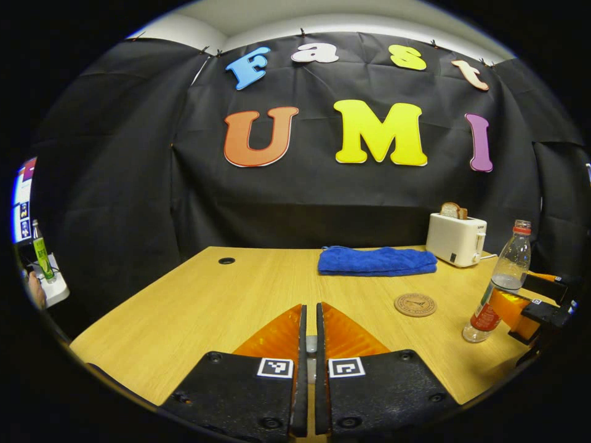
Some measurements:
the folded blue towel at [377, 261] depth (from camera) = 49.9 centimetres
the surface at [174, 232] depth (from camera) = 75.2 centimetres
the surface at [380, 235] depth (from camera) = 69.0 centimetres
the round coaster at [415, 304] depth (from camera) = 30.7 centimetres
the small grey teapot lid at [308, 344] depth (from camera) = 9.0 centimetres
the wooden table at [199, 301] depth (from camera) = 34.1 centimetres
